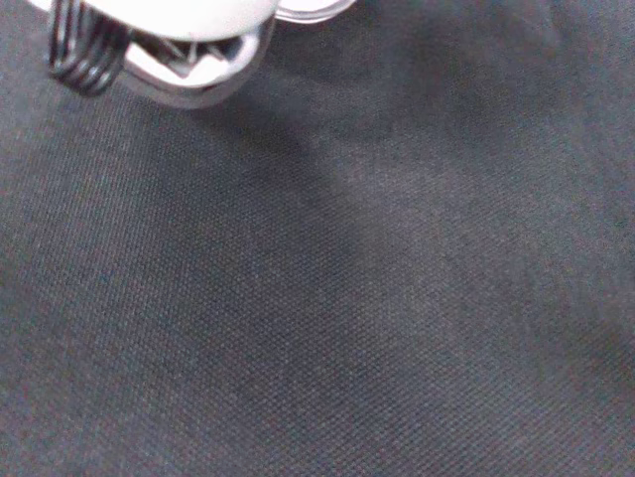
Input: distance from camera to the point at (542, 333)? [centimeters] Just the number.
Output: 10.6
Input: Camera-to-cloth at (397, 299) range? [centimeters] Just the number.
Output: 10.7
